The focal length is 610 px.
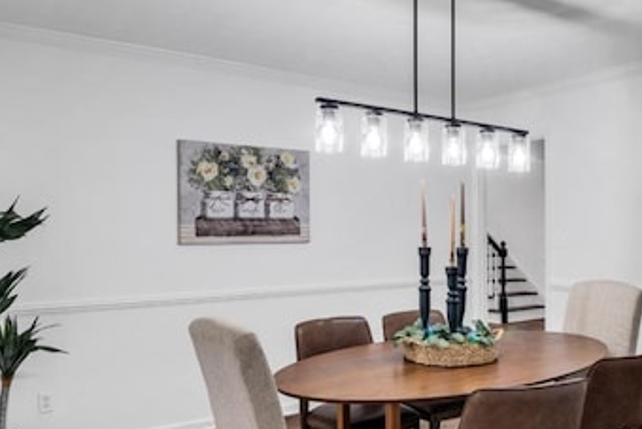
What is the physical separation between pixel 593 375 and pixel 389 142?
10.9 ft

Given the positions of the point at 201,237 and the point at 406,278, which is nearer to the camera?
the point at 201,237

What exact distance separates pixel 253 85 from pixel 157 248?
129cm

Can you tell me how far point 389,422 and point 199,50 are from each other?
274cm

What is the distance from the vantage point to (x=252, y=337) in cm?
186

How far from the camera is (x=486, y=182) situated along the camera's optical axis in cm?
547

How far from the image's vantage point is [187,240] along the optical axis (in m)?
4.19

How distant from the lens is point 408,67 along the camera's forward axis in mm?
4269

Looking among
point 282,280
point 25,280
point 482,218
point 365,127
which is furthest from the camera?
point 482,218

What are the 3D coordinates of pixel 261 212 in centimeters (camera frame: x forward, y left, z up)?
(444, 40, 1)

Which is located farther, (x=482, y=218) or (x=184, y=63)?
(x=482, y=218)

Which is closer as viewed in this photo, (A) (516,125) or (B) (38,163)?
(B) (38,163)

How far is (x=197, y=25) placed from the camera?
11.8ft

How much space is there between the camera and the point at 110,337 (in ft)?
13.0

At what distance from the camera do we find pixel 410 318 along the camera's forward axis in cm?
345

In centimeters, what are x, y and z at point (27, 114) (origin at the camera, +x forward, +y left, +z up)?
(381, 162, 55)

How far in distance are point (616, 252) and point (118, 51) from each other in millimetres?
3502

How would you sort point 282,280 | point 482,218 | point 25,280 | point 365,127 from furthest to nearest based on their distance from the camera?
1. point 482,218
2. point 282,280
3. point 25,280
4. point 365,127

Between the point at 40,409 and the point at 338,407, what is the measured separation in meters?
2.02

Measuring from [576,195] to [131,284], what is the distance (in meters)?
3.14

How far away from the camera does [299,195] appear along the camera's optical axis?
15.0 feet

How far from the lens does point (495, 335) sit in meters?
2.67

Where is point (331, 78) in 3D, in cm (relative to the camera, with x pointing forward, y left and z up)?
(465, -10, 100)
